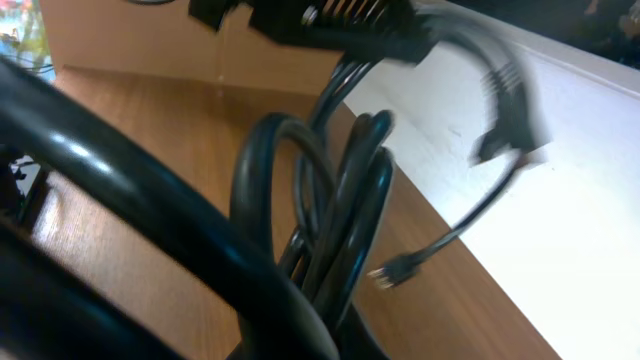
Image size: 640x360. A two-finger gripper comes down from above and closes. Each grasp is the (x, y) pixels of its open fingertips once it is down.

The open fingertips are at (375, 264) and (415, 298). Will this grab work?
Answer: Yes

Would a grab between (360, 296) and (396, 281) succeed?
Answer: No

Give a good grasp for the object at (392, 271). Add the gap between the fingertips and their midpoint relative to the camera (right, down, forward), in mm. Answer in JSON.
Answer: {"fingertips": [[352, 271], [432, 290]], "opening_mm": 77, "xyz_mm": [68, 93, 294]}

